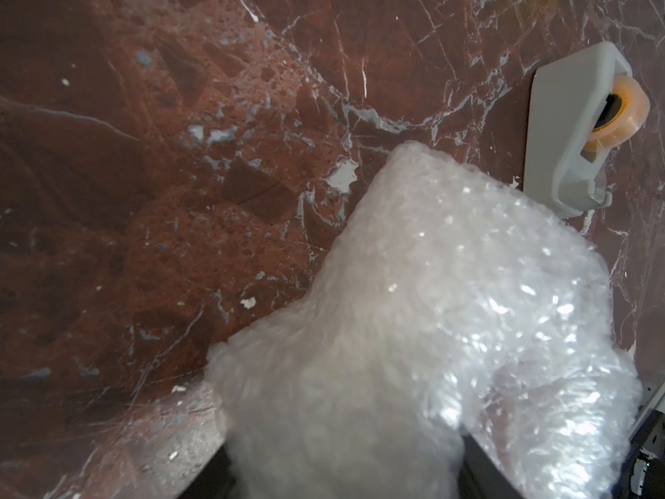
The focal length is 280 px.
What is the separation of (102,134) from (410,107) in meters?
0.15

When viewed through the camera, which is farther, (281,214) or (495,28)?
(495,28)

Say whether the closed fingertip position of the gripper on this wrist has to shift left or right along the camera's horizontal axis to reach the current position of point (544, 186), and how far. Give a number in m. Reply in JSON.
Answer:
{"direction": "right", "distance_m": 0.161}

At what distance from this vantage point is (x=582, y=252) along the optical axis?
0.09 m

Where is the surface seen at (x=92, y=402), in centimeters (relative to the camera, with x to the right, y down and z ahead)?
(-8.9, 5.3, 11.0)

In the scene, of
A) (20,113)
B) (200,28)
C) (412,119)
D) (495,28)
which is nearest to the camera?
(20,113)

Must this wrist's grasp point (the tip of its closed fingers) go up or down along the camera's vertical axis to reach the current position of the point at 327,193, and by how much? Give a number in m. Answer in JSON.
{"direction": "up", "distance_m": 0.078}

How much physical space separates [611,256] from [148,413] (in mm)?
439

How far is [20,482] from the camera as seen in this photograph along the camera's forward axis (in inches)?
4.04

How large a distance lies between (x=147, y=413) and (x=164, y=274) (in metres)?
0.05

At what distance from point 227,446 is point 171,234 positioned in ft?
0.27

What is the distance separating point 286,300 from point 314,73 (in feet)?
0.36

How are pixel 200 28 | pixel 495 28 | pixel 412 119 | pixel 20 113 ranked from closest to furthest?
pixel 20 113, pixel 200 28, pixel 412 119, pixel 495 28

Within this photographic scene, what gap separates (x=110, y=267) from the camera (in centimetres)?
11.2

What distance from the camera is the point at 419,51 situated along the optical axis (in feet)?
0.57

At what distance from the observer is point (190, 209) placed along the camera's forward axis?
12.3cm

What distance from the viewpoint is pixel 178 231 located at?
121mm

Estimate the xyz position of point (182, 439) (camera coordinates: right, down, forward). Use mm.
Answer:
(-63, 75, 122)

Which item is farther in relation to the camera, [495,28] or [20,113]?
[495,28]

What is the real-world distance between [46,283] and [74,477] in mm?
67

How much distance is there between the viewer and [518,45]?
22.0 cm

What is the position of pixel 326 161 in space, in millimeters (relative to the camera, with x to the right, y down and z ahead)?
(-2, -44, 149)

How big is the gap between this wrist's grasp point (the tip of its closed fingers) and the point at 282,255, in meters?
0.07

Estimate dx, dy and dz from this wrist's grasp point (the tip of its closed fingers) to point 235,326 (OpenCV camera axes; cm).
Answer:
(-5.0, -1.7, 3.6)

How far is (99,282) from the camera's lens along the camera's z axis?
0.11 m

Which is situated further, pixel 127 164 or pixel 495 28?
pixel 495 28

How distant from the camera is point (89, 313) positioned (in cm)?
11.0
